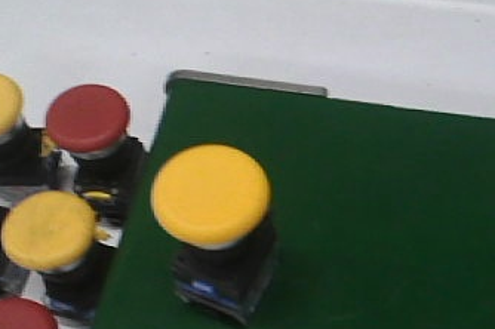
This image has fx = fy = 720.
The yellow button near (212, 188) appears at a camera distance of 25 centimeters.
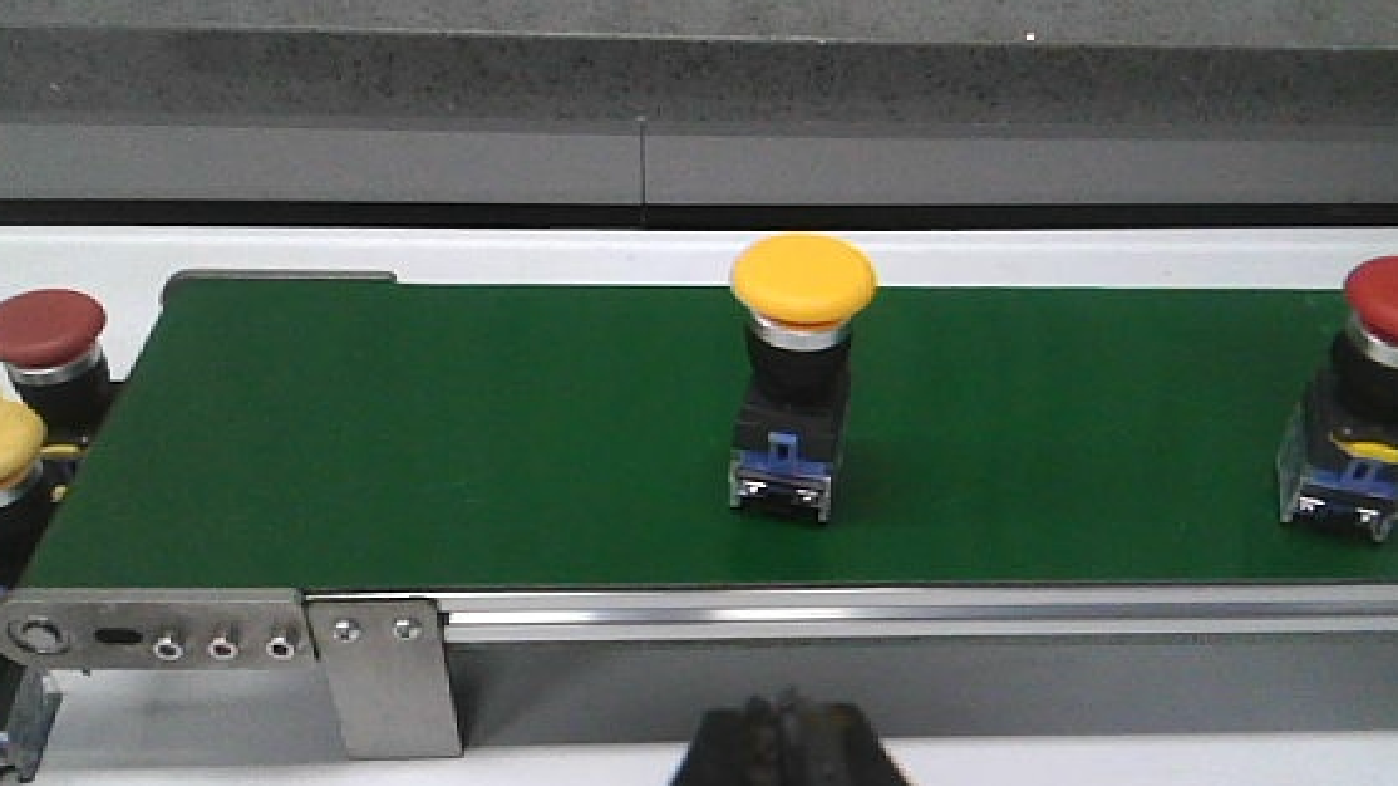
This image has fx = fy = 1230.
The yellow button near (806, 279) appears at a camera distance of 32 centimeters.
